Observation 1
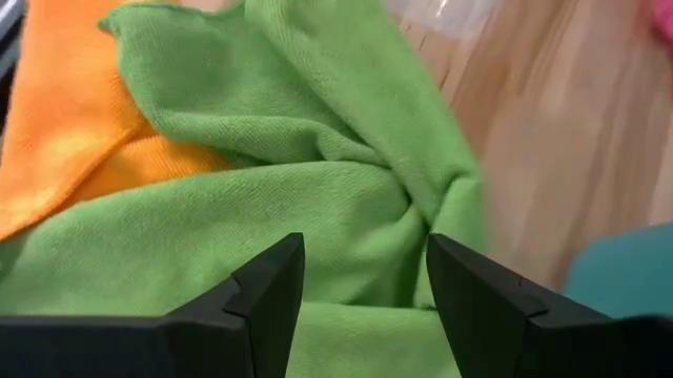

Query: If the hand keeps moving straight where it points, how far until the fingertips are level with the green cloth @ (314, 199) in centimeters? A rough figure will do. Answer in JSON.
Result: {"answer_cm": 6}
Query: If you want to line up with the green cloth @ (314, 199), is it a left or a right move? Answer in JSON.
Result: {"answer": "left"}
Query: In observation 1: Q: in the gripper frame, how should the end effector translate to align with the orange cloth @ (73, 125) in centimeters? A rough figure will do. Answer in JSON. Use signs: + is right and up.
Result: {"right_cm": -14, "up_cm": 3}
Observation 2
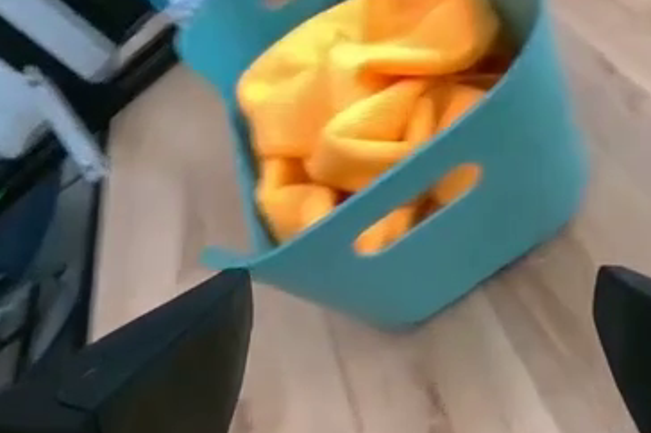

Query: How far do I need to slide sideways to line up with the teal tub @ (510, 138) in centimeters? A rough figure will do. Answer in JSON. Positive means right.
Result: {"right_cm": 4}
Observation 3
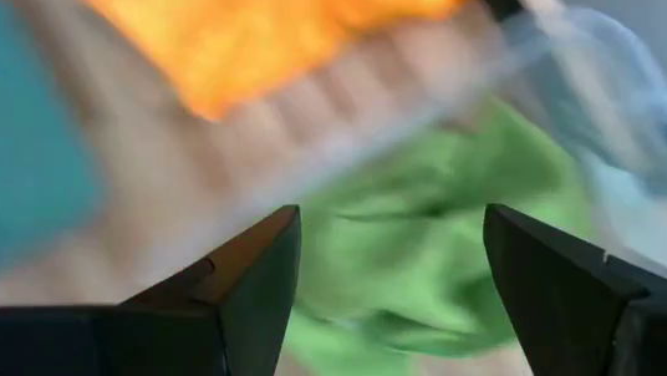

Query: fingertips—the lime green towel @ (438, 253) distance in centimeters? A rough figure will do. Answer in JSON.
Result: {"answer_cm": 14}
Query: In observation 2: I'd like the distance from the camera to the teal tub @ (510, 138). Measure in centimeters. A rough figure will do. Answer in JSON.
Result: {"answer_cm": 23}
